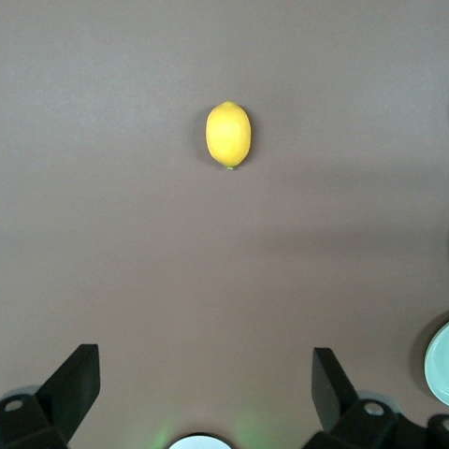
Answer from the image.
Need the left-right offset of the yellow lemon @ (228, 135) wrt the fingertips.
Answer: It comes to 0.9 cm to the right.
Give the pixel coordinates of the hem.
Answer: This photo doesn't show any hem.
